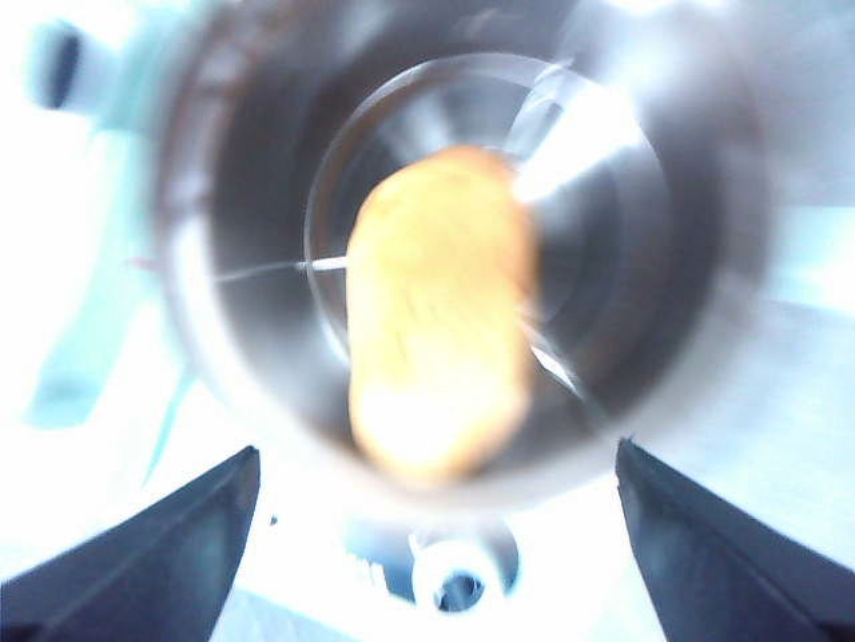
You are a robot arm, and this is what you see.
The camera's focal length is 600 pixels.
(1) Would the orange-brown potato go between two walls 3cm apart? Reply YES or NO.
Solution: NO
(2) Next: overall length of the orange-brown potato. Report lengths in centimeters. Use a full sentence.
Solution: From one end to the other, the orange-brown potato is roughly 9.6cm.
